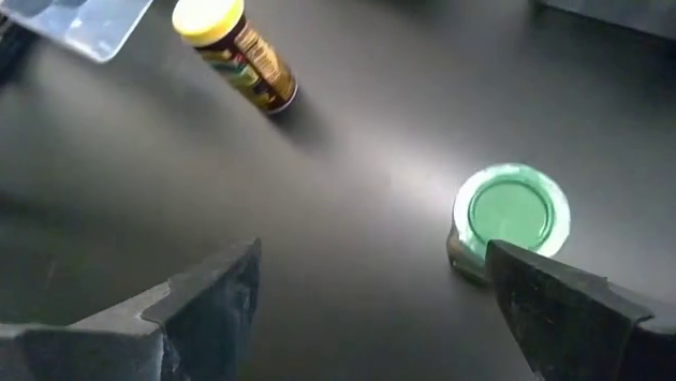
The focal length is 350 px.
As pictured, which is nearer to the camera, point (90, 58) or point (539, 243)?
point (539, 243)

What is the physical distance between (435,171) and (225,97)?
9.20 inches

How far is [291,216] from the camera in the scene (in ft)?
0.984

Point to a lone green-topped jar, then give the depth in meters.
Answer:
(511, 214), 0.140 meters

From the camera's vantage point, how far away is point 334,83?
0.328 m

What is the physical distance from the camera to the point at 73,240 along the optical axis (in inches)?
14.92

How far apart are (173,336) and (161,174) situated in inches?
13.60

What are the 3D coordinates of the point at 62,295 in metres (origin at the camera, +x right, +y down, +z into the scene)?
(-0.285, 0.109, 0.360)

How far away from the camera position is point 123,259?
348 millimetres

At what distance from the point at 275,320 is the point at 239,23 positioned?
225mm

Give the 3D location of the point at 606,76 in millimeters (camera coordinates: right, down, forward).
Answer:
(196, -83, 249)

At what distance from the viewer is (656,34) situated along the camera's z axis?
241 mm

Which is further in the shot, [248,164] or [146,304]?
[248,164]

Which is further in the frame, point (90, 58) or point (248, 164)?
point (90, 58)

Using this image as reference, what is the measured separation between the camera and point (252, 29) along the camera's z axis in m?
0.266

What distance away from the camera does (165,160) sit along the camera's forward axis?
0.370 metres

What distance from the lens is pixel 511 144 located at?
0.843 ft

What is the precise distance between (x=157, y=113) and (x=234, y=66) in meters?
0.177
